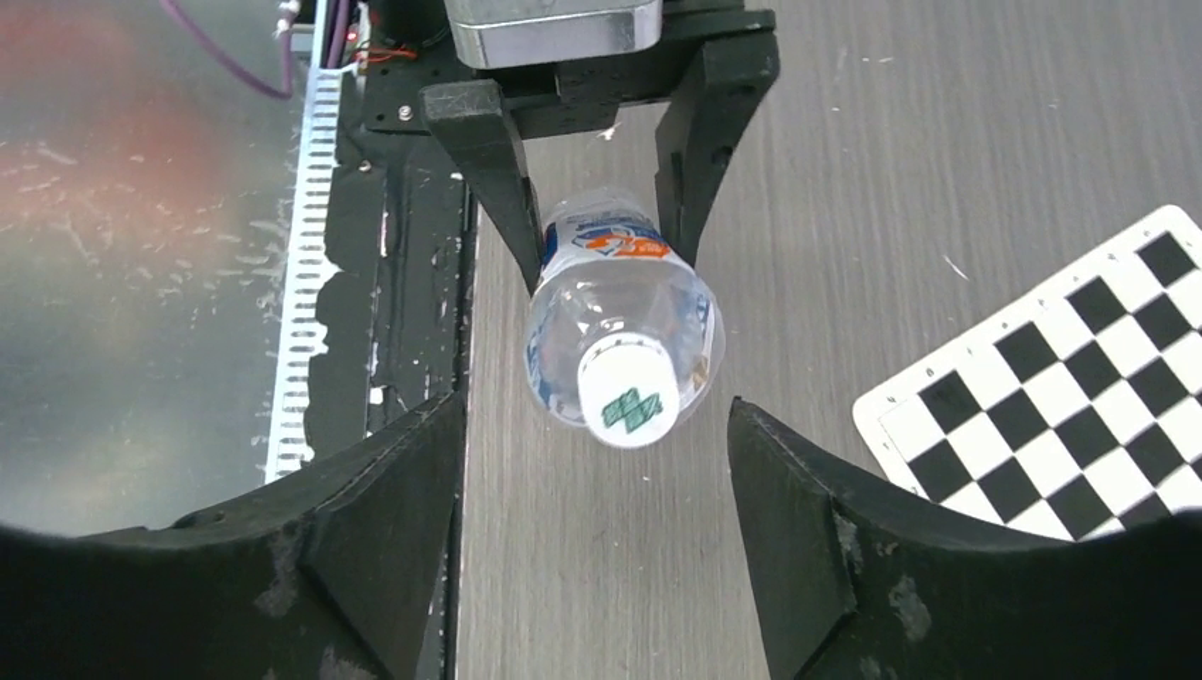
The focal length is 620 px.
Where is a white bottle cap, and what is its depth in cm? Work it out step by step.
Location: (624, 374)
Opposite edges: (616, 333), (639, 447)
Size in the image = sqrt((639 - 616)**2 + (447 - 333)**2) = 116 px
True size ~ 3.5 cm
Depth = focal length * true size / size in the image = 620 * 3.5 / 116 = 18.7 cm
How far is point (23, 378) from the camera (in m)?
0.43
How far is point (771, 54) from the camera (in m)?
0.17
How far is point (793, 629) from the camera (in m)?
0.10
